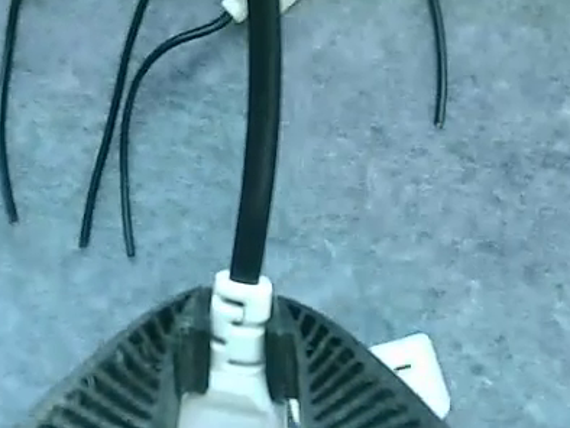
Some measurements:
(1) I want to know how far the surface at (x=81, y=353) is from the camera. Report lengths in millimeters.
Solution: roughly 293mm
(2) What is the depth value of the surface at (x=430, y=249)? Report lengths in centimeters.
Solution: roughly 24.9cm
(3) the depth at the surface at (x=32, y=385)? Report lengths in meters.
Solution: roughly 0.299m
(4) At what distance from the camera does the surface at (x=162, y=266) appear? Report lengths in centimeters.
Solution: roughly 28.3cm
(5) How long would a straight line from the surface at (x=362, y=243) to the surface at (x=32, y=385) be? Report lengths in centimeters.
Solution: roughly 16.5cm
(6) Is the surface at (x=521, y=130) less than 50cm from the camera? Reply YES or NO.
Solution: YES
